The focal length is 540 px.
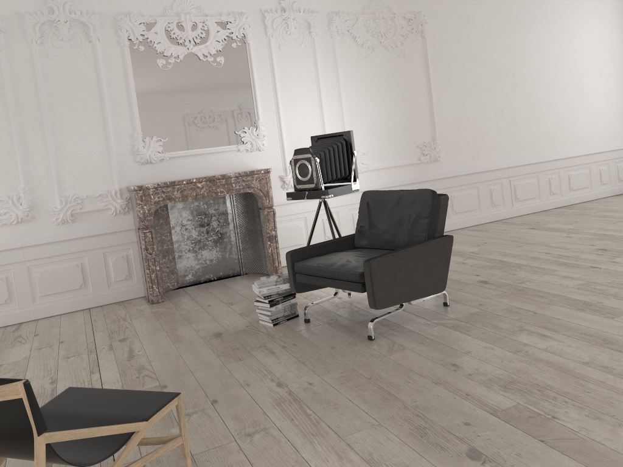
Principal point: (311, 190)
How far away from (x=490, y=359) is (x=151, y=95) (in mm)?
4476

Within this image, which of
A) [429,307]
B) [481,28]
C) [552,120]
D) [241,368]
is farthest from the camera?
[552,120]

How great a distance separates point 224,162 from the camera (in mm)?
6339

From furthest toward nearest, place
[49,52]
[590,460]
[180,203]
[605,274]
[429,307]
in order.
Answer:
[180,203] → [49,52] → [605,274] → [429,307] → [590,460]

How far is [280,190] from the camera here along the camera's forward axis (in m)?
6.63

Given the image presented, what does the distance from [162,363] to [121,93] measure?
3.21 meters

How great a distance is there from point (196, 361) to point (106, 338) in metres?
1.25

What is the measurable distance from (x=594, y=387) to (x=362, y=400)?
46.7 inches

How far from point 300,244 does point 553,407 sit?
4372 mm

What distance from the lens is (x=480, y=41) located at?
789cm

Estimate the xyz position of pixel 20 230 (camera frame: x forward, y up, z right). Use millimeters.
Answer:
(5474, -404, -2963)

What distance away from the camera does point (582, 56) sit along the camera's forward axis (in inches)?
345

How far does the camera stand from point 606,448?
223 centimetres

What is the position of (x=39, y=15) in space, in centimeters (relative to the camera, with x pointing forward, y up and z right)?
(548, 178, -278)

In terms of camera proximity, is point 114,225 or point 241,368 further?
point 114,225

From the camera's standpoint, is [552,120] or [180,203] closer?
[180,203]

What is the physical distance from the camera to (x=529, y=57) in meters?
8.29

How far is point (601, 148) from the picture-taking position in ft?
29.4

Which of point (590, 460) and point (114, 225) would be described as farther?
point (114, 225)

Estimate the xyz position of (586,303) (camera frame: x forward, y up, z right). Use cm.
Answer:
(400, -84, 204)

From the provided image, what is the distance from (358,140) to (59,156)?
11.7 feet

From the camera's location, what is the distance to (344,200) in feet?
22.9

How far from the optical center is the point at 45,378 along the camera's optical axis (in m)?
3.83
